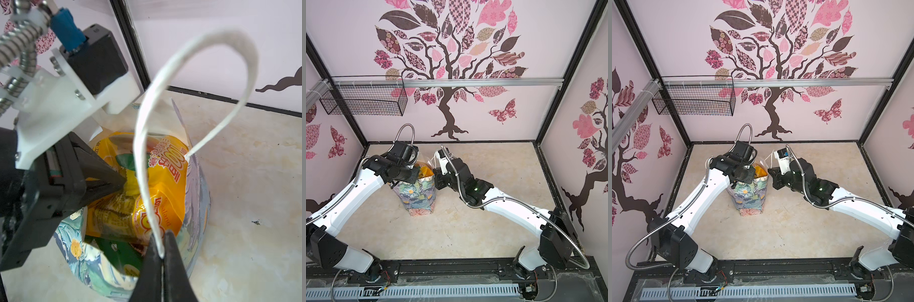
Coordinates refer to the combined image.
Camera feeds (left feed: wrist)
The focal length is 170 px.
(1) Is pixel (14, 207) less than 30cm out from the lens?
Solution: yes
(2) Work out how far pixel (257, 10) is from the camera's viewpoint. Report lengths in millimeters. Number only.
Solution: 362
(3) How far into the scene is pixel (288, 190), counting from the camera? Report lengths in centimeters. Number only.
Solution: 32.5
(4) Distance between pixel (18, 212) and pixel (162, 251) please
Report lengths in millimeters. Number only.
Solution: 95
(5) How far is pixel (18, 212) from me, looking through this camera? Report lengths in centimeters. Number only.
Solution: 11.3
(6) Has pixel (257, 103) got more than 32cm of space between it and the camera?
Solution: yes
